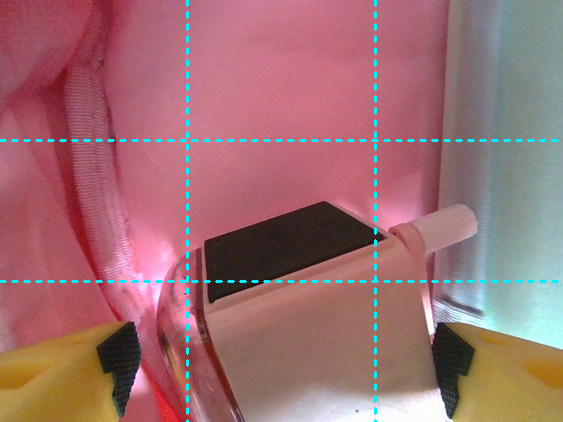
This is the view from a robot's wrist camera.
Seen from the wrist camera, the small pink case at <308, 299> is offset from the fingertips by 0.5 cm right.
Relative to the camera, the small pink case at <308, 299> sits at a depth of 8.3 cm.
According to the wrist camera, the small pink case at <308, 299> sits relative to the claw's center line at 1.7 cm up.
